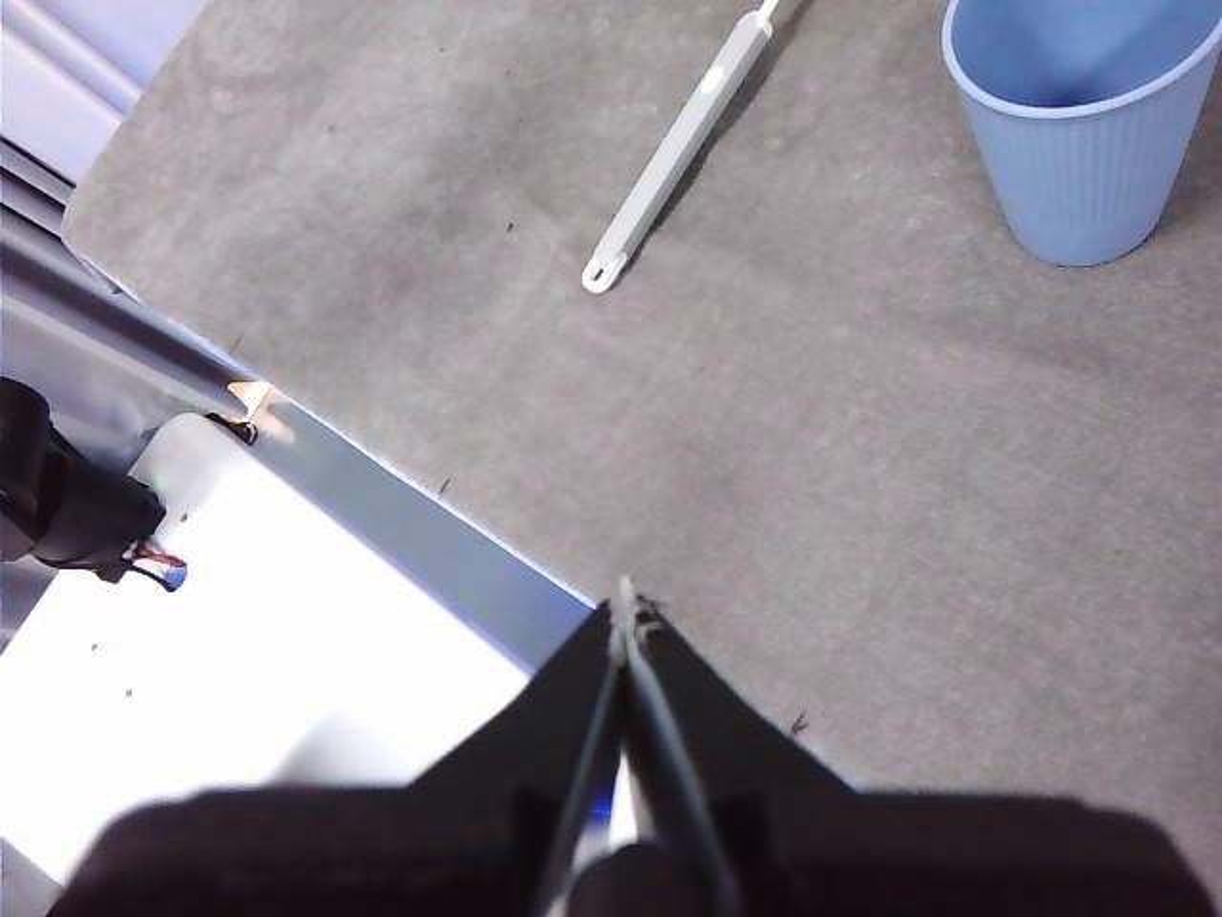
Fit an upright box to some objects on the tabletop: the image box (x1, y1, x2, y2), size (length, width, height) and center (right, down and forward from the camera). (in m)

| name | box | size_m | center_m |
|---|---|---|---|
| white utensil handle | [582, 11, 773, 294] | [0.159, 0.018, 0.020] | [0.034, -0.156, 0.445] |

